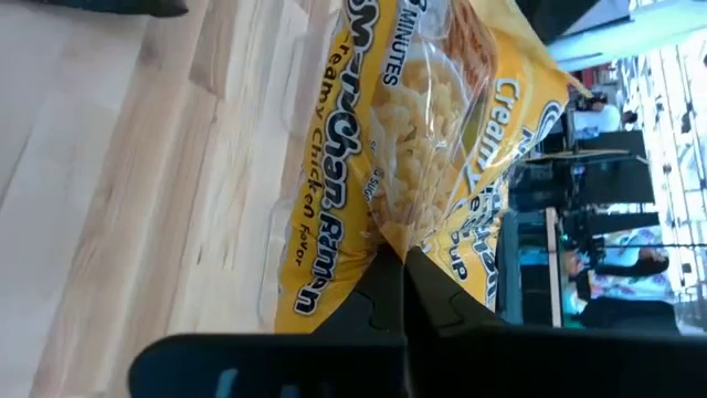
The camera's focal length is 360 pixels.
- Is the gap between the camera and pixel (149, 153) smaller than 10 cm? (Y/N)
- N.
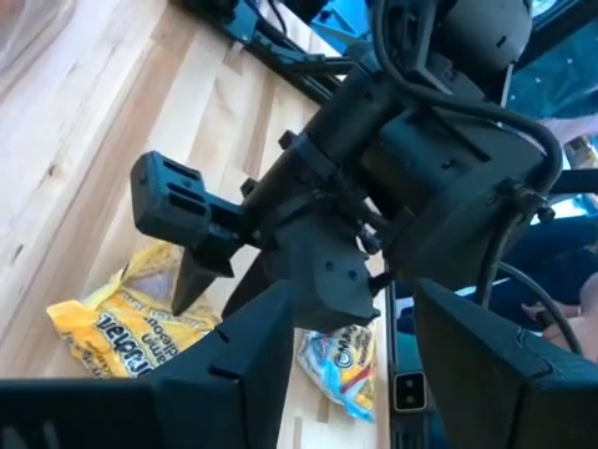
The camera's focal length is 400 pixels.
- Is the gap between the camera and pixel (399, 180) smaller than 9 cm? (Y/N)
- N.
